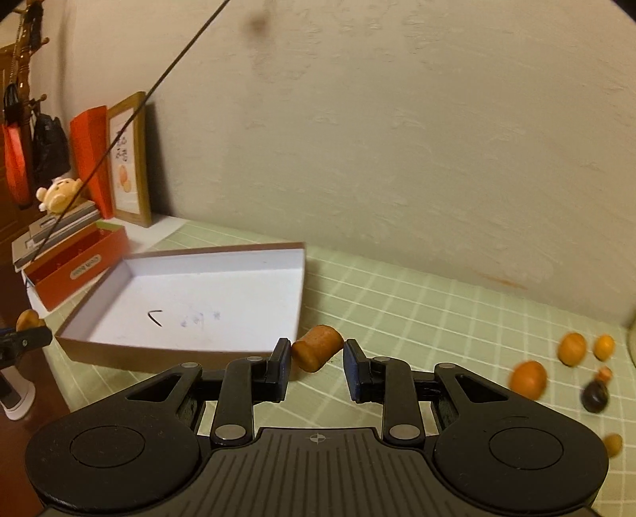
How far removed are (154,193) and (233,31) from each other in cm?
49.7

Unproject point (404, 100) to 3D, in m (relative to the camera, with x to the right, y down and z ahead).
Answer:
(0.111, -0.227, 0.324)

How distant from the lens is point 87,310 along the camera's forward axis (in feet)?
1.092

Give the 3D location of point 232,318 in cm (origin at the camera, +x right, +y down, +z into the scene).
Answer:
(-10.6, 5.2, 35.2)

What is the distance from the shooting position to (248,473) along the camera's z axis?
4.5cm

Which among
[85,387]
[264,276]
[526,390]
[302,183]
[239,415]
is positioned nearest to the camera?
[239,415]

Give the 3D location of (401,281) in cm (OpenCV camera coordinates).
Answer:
(11.4, 0.7, 39.7)

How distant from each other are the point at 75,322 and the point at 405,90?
540mm

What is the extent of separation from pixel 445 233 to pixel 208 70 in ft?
1.659

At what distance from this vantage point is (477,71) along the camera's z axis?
25.4cm

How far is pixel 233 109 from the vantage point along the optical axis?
454mm

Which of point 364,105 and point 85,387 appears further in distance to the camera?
point 364,105

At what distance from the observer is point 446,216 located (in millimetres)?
378

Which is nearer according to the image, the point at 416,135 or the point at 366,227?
the point at 416,135

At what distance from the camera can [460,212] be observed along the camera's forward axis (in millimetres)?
364

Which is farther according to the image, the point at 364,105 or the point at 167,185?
the point at 167,185

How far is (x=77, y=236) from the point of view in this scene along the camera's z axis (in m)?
0.530

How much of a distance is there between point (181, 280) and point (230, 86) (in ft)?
1.139

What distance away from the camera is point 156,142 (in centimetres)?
60.2

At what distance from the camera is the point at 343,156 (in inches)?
16.18

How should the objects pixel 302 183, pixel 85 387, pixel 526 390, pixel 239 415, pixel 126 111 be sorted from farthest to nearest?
pixel 126 111 → pixel 302 183 → pixel 85 387 → pixel 526 390 → pixel 239 415

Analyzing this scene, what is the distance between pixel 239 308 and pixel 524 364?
13.03 inches

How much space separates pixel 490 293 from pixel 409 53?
336mm
